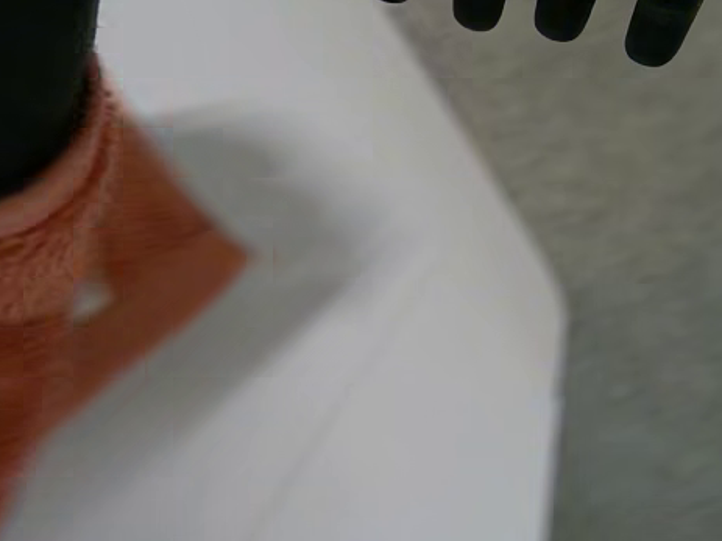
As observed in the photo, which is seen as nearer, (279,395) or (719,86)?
(279,395)

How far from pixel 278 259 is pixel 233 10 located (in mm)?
138

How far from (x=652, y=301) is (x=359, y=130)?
332 millimetres

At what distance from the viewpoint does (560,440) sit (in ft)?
1.992

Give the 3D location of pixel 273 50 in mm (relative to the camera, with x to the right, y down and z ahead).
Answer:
(-43, -108, 299)

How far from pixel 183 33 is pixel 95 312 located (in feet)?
0.448

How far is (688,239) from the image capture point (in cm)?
49.8

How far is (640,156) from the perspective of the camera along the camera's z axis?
487 millimetres

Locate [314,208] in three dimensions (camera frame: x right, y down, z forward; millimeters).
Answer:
(-20, -26, 258)

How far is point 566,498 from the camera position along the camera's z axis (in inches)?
24.73

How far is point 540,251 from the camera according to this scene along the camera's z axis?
1.784 feet

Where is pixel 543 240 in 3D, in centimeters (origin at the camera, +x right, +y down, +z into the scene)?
(16.1, -2.6, 54.0)

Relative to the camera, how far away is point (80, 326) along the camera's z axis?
150mm

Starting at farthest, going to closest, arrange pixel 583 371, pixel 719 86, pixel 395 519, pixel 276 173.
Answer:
pixel 583 371 → pixel 719 86 → pixel 276 173 → pixel 395 519

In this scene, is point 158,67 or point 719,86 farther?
point 719,86

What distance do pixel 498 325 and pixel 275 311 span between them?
0.650 ft

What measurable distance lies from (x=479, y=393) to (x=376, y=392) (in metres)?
0.089

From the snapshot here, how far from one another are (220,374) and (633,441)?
518 mm

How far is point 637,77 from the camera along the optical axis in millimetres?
466

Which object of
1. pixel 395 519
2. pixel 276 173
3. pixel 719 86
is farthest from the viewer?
pixel 719 86

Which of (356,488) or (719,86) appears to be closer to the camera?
(356,488)

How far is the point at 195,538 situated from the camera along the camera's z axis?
5.91 inches

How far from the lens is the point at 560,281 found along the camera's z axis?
547mm
